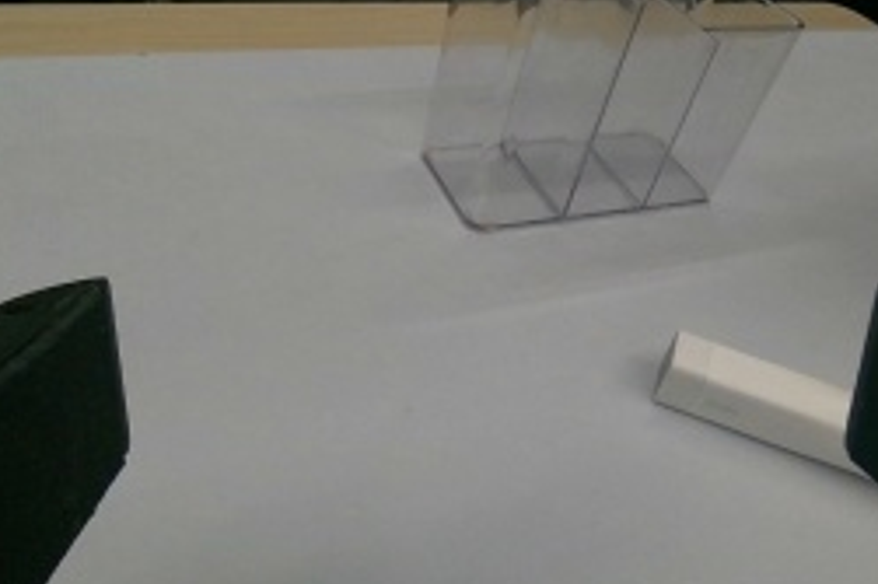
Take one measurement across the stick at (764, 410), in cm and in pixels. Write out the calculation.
True size ≈ 2.5 cm
Edge pixels: (754, 440), (780, 367)
Size in pixels = √((780 − 754)² + (440 − 367)²) = 77 px
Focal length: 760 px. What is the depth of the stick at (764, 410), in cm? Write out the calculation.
Depth = focal length × true size ÷ size in pixels = 760 × 2.5 ÷ 77 = 24.7 cm
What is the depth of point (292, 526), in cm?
20.3
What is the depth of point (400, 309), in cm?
26.9
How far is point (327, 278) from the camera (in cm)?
27.4
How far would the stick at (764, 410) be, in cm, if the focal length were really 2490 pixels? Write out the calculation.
Depth = focal length × true size ÷ size in pixels = 2490 × 2.5 ÷ 77 = 80.8 cm
